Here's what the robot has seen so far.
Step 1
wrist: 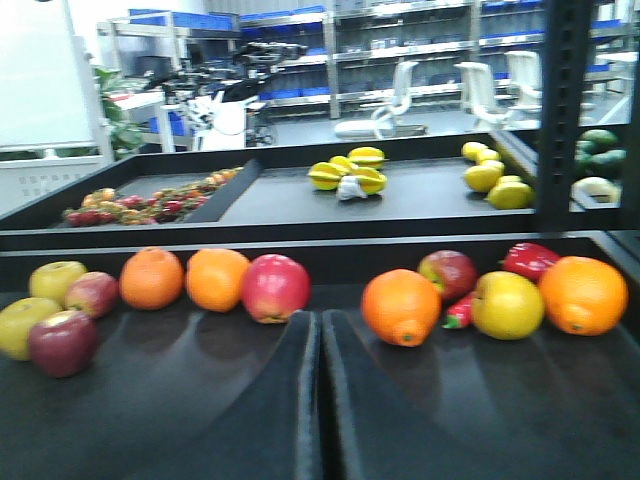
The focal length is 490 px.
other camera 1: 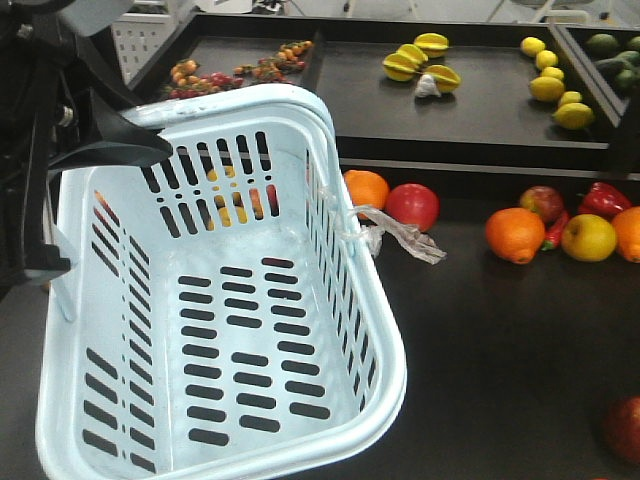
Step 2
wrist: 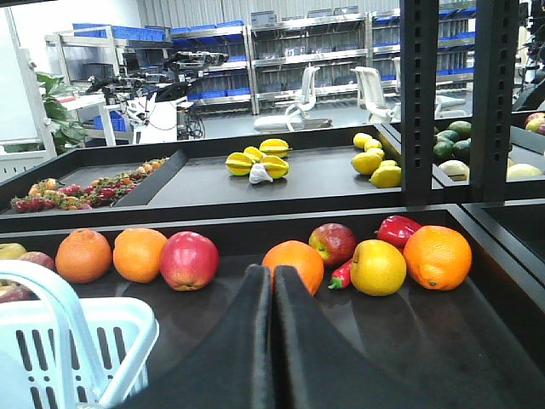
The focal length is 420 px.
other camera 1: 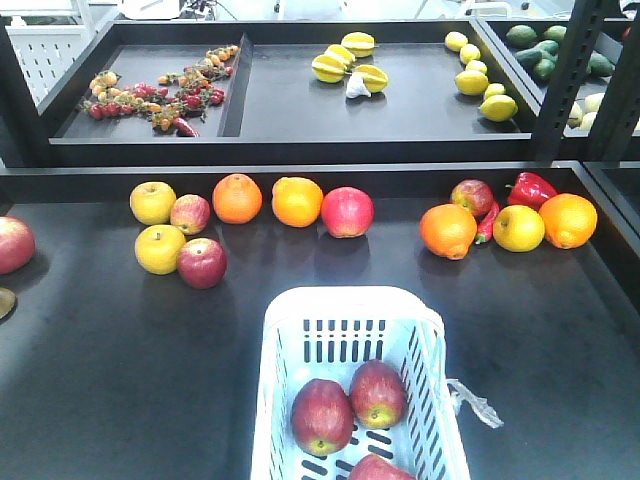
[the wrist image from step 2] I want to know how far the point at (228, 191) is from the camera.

1.194 m

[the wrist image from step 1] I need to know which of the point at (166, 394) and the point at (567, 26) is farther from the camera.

The point at (567, 26)

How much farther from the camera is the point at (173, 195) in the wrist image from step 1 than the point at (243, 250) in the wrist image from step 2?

0.553 m

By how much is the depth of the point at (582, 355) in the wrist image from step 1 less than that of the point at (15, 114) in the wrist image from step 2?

0.916 m

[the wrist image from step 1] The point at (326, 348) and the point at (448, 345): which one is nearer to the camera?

The point at (326, 348)

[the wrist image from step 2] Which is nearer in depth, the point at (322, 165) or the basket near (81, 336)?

The basket near (81, 336)

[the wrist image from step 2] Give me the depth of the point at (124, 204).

1.064 m

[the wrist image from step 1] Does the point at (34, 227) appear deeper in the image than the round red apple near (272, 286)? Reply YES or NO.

YES

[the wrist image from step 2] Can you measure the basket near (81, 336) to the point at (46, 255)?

0.567 m

